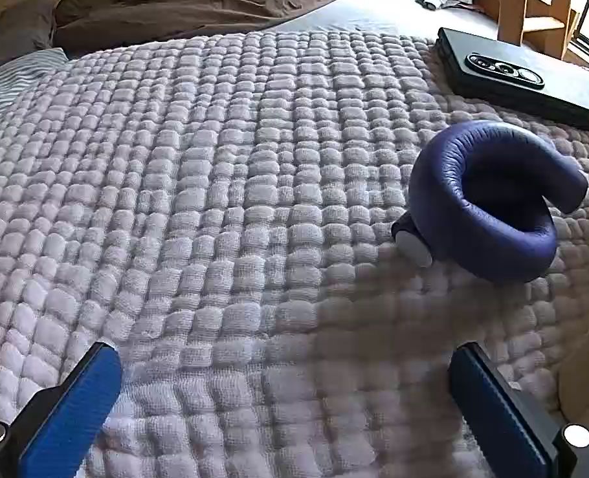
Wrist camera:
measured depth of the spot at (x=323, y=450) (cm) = 9.7
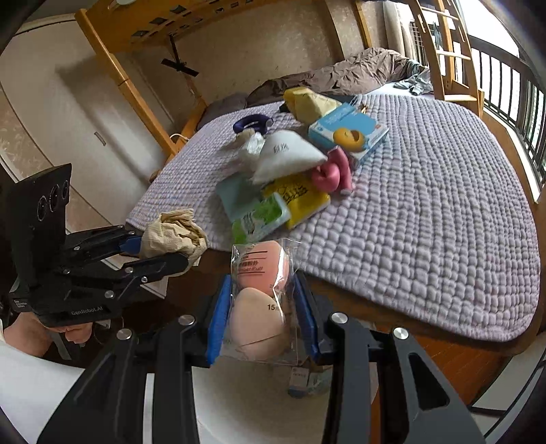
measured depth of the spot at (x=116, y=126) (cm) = 127.8
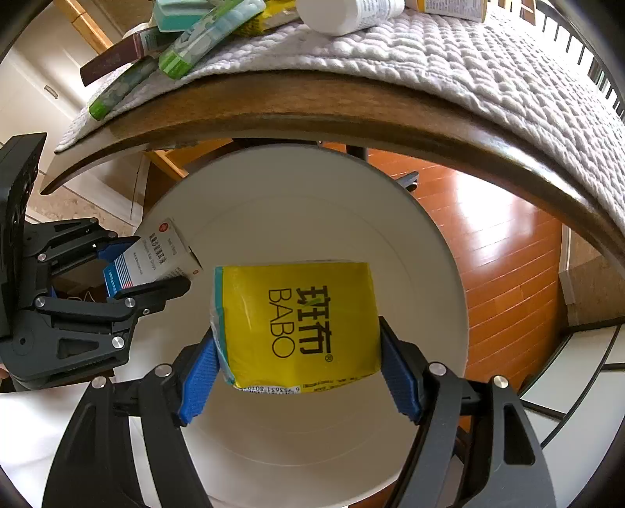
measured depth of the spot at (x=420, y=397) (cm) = 6.1
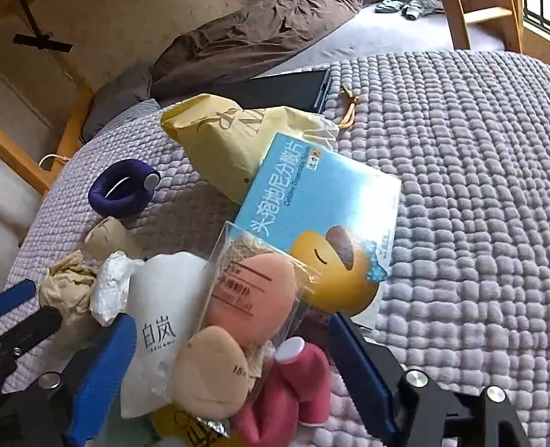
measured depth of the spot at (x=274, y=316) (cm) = 11.1
